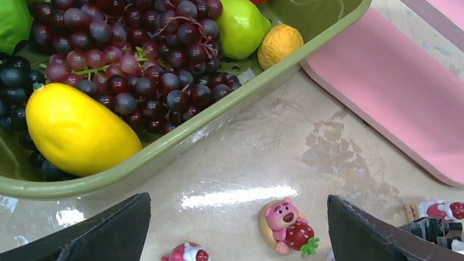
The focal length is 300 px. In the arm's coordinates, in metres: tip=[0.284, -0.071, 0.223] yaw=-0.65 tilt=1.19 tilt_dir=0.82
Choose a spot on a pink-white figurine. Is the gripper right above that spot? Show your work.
Pink-white figurine: at (189, 260)
Going straight down, the gripper lands at: (196, 231)
Offset right in the image ≈ -0.010 m
Offset up in the image ≈ -0.030 m
Image right, in the arm's axes = (cos(yaw), sin(yaw)) = (cos(-0.65), sin(-0.65)) = (0.796, -0.605)
Image up, in the arm's axes = (-sin(yaw), cos(yaw)) = (0.605, 0.796)
Move = offset right * image right + offset up * image up = -0.010 * (0.796, -0.605) + (-0.030) * (0.605, 0.796) = (-0.026, -0.018) m
Goal = tip + move = (0.284, -0.071) + (-0.026, -0.018) = (0.258, -0.089) m
Distance to move = sqrt((-0.026)^2 + (-0.018)^2) = 0.032 m
Lined up (within 0.02 m)? 0.032 >= 0.02, so no
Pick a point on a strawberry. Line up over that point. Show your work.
Strawberry: at (300, 234)
Going straight down, the gripper lands at: (196, 231)
Offset right in the image ≈ 0.103 m
Offset up in the image ≈ -0.006 m
Image right, in the arm's axes = (cos(yaw), sin(yaw)) = (cos(-0.65), sin(-0.65)) = (0.796, -0.605)
Image up, in the arm's axes = (-sin(yaw), cos(yaw)) = (0.605, 0.796)
Move = offset right * image right + offset up * image up = 0.103 * (0.796, -0.605) + (-0.006) * (0.605, 0.796) = (0.078, -0.067) m
Goal = tip + move = (0.284, -0.071) + (0.078, -0.067) = (0.362, -0.138) m
Distance to move = sqrt(0.078^2 + (-0.067)^2) = 0.103 m
Lined up before the move (within 0.02 m)? 0.103 >= 0.02, so no
